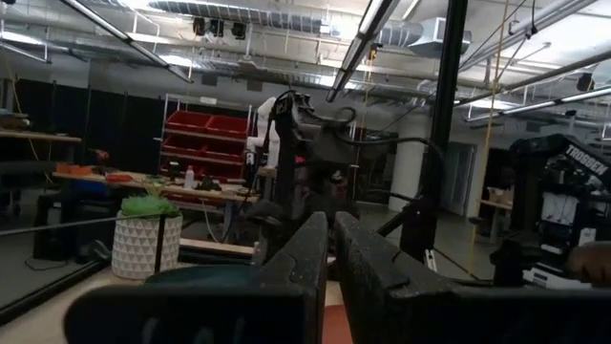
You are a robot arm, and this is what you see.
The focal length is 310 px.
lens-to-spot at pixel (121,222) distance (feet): 2.1
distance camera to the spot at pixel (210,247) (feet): 2.8
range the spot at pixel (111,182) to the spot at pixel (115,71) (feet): 9.3
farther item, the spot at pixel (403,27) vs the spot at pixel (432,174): spot at pixel (403,27)
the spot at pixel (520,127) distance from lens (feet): 15.9
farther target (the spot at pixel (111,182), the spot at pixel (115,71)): spot at pixel (115,71)
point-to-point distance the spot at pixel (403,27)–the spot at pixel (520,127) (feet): 9.5
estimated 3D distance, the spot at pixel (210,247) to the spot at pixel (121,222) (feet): 0.9
